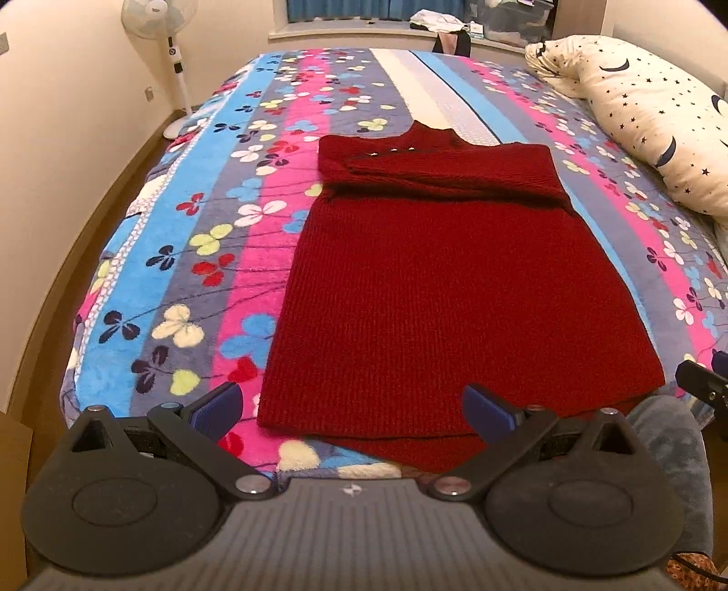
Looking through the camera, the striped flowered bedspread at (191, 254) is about 45.2 cm away.
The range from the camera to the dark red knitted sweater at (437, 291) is 40.7 cm.
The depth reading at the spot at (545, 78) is 118.4 cm.
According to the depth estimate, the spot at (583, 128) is 88.3 cm from the camera.
